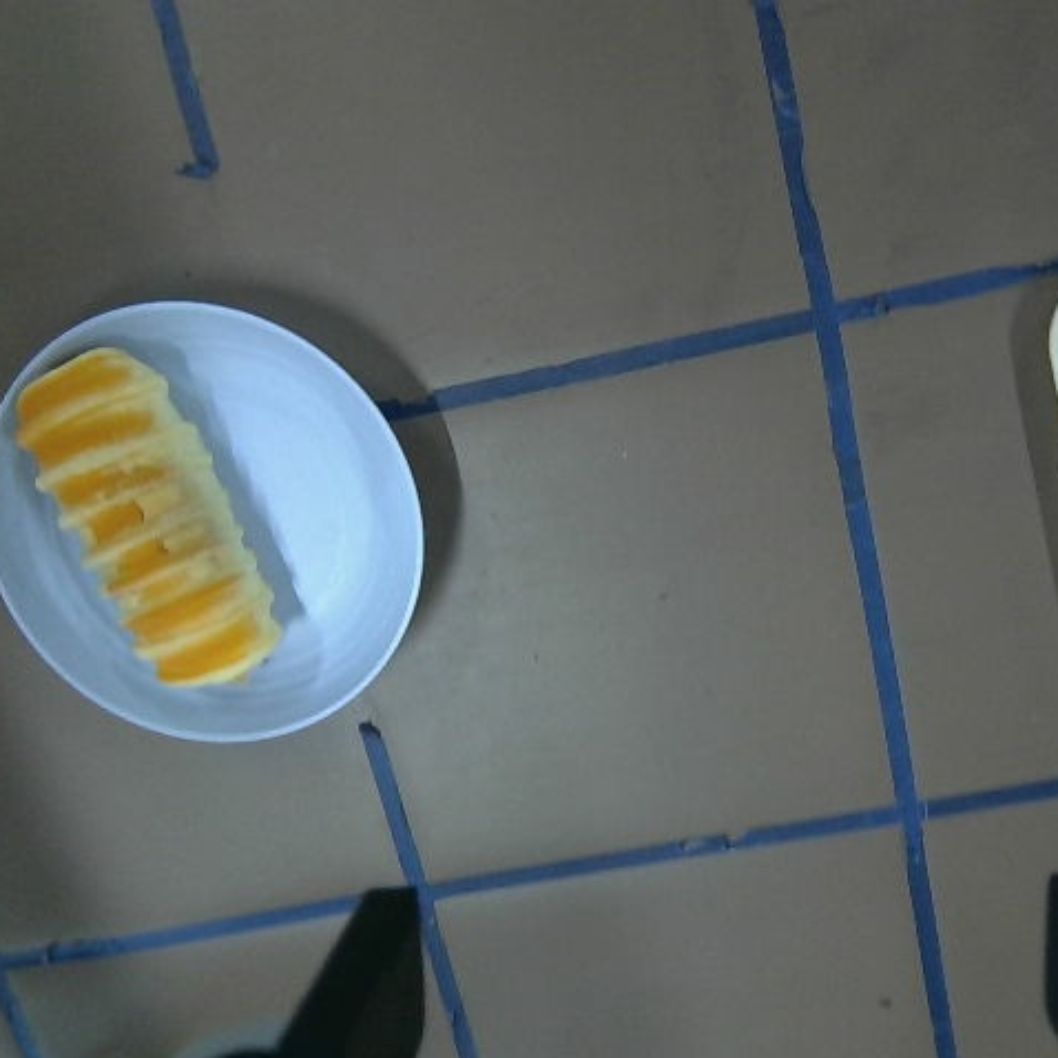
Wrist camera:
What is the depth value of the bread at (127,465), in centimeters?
43.2 centimeters
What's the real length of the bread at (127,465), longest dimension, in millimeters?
151 millimeters
